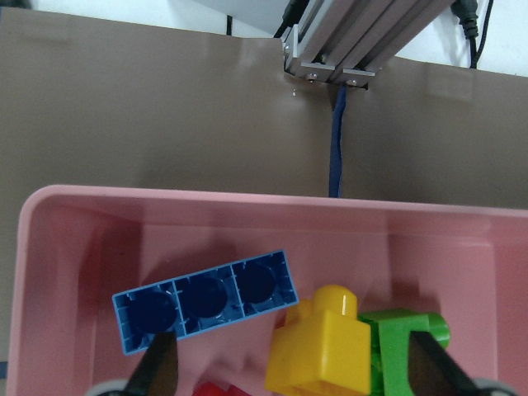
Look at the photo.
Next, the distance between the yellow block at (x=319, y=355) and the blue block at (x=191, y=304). 3.1 inches
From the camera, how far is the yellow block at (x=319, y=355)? 8.3 inches
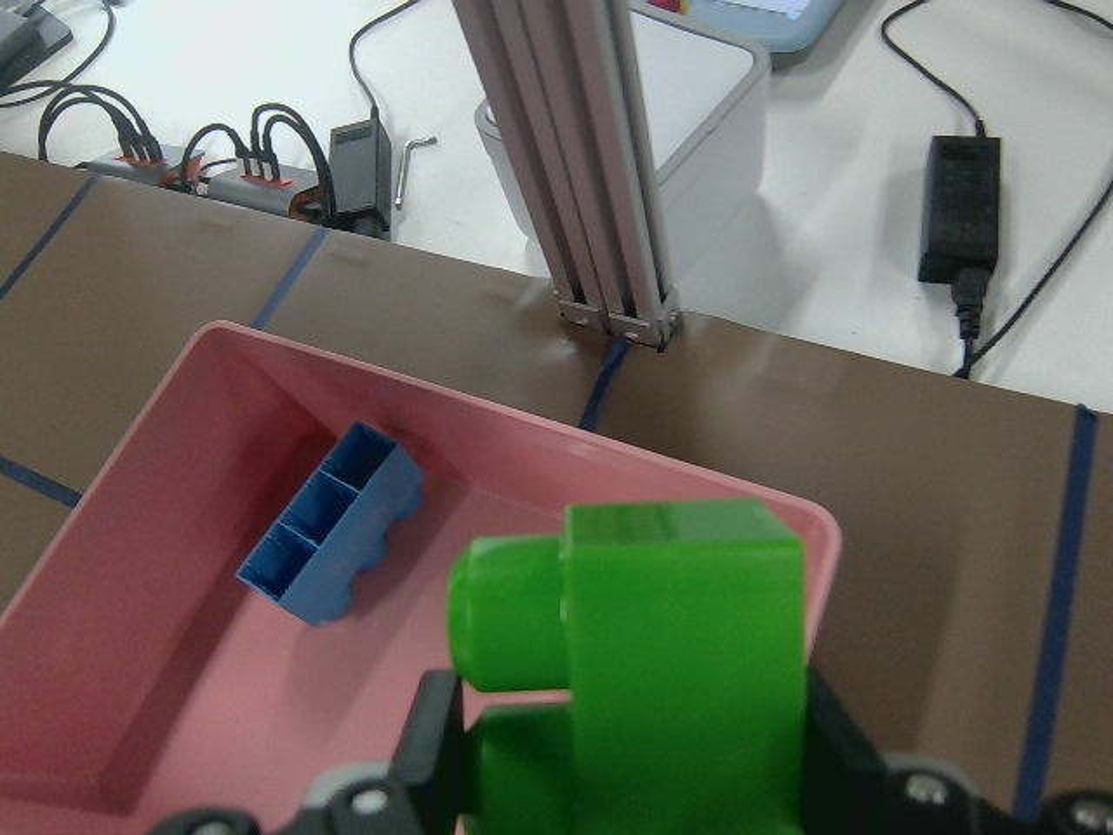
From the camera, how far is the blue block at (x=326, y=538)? 15.2 inches
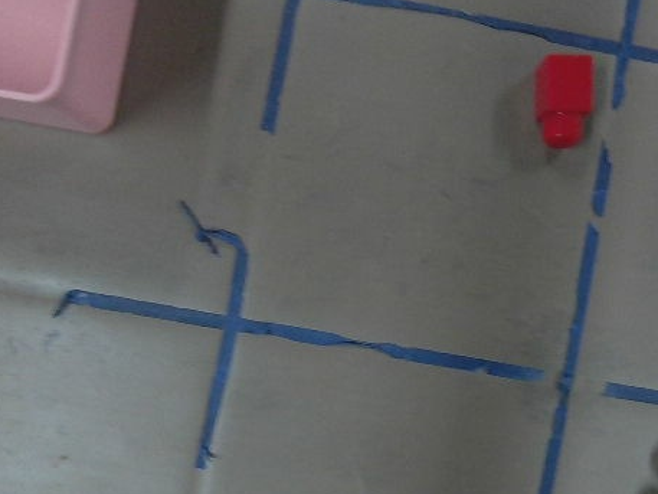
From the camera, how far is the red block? 17.4 inches
